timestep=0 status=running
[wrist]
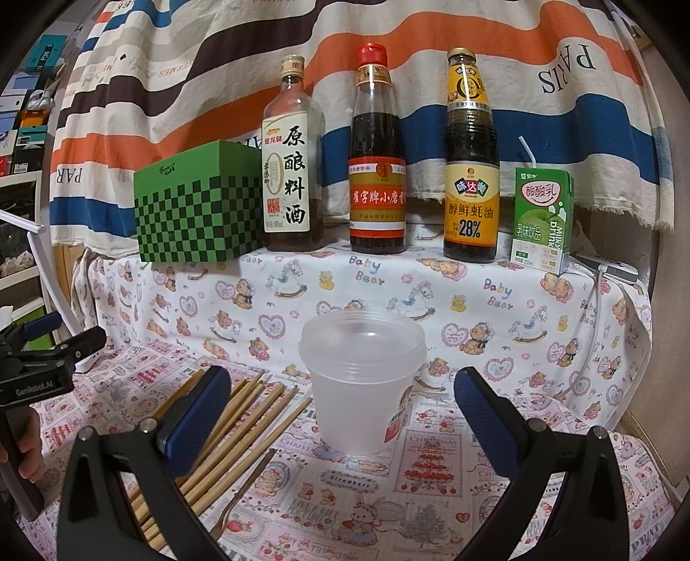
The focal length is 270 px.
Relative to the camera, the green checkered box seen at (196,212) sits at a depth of 0.25 meters.
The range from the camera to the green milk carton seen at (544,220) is 0.20 meters.
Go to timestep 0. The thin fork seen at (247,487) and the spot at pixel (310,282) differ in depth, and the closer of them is the thin fork seen at (247,487).
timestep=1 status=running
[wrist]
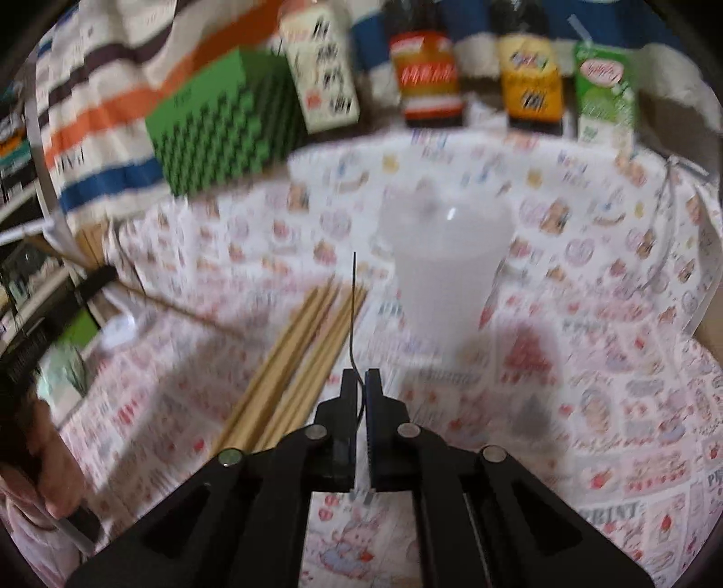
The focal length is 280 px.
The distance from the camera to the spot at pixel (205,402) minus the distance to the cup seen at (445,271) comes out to 0.05 meters.
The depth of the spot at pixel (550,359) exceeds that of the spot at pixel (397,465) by 0.11 meters.
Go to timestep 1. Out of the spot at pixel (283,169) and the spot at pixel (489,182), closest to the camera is the spot at pixel (489,182).
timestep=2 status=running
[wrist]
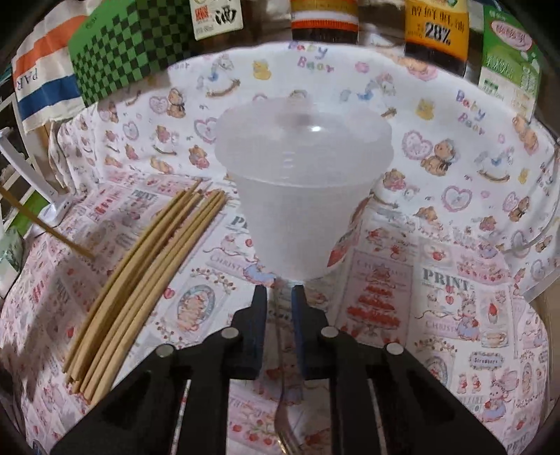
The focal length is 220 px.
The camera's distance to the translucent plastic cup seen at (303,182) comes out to 0.08 meters.
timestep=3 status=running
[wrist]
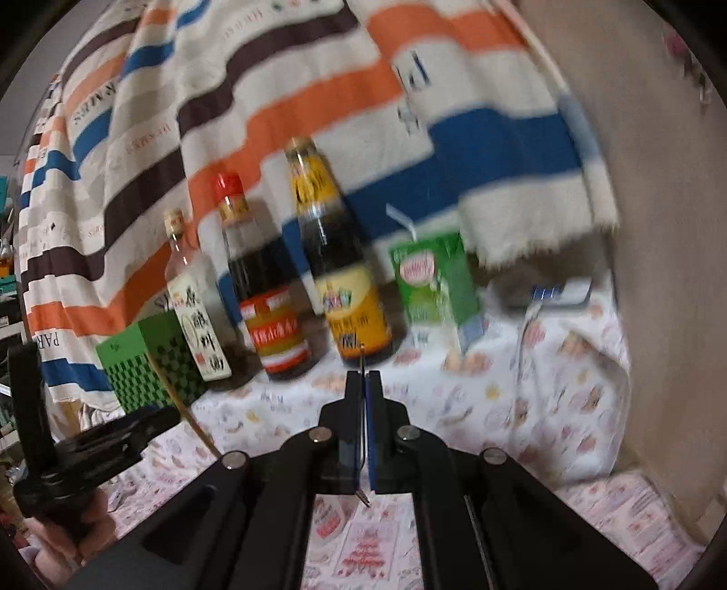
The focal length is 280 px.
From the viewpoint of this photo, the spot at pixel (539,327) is 0.22 meters away.
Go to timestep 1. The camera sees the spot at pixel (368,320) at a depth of 0.25 meters.
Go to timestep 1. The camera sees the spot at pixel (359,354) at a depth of 0.23 meters.
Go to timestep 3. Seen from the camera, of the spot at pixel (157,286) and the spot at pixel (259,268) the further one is the spot at pixel (157,286).
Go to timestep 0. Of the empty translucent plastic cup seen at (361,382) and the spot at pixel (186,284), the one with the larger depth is the spot at pixel (186,284).
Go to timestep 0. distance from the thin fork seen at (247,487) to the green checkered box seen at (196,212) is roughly 0.27 meters
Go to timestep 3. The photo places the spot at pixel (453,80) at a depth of 0.15 meters.
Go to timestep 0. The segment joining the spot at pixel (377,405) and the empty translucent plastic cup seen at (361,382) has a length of 0.03 meters.
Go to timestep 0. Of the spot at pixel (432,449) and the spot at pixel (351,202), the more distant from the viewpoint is the spot at pixel (351,202).
